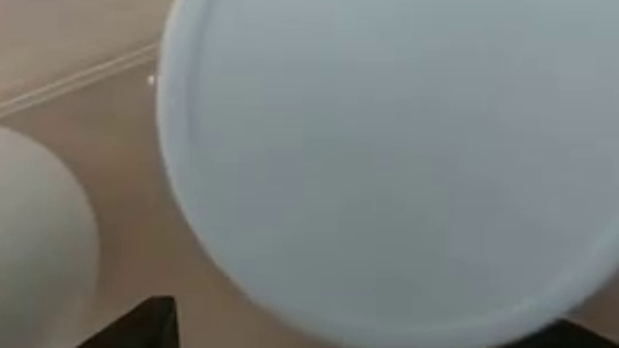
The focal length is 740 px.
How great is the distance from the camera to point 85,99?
0.418ft

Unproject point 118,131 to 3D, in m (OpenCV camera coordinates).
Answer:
(-0.033, -0.007, 0.128)

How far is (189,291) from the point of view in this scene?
131 mm

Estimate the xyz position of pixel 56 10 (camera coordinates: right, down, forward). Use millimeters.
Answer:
(-43, -28, 126)

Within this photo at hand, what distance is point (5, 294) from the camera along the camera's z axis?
0.288 feet

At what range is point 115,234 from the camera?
129 mm

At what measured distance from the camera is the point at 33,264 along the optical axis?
3.80 inches

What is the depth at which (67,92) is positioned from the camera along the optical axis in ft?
0.42

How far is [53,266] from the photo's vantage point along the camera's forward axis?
0.338 ft

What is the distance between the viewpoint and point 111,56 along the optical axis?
0.13 meters

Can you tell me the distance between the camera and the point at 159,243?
0.13m
